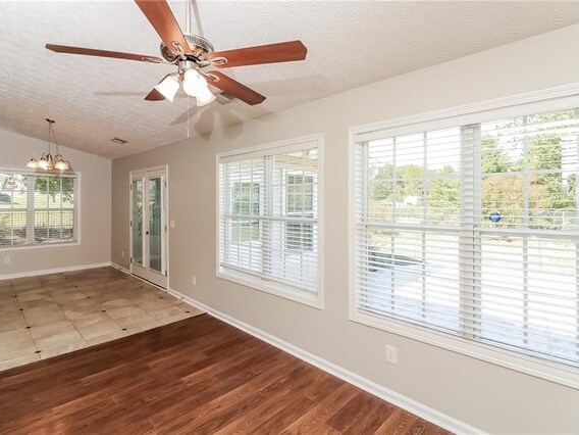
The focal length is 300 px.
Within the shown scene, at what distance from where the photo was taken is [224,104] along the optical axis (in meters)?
3.06

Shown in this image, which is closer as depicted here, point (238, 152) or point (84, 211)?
point (238, 152)

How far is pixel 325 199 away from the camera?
9.07ft

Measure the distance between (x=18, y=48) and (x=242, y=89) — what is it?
224cm

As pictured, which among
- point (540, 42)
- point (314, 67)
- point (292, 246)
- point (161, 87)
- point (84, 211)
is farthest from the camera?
point (84, 211)

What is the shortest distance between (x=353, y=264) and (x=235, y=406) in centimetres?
144

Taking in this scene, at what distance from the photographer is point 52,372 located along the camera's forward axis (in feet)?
8.58

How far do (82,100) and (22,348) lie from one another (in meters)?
2.79

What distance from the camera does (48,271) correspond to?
607 cm

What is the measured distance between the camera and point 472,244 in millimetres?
2054

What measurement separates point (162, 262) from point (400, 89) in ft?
14.7

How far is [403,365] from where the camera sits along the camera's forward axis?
2.31m

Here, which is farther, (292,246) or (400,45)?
(292,246)

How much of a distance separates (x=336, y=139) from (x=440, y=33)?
1075 mm

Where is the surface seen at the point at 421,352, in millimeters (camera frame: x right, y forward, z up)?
(959, 2227, -986)

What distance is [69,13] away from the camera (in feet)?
6.14

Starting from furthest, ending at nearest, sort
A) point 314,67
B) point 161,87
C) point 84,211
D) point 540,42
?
1. point 84,211
2. point 314,67
3. point 540,42
4. point 161,87

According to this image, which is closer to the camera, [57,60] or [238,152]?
[57,60]

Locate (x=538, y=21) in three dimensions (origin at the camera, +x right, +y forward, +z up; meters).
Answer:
(1.32, 1.65, 1.04)

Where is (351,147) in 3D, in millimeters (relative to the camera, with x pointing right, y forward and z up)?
(518, 2565, 594)

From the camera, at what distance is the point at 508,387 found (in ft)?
6.21

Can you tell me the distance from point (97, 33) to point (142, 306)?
3.53 m

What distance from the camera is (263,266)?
3443mm
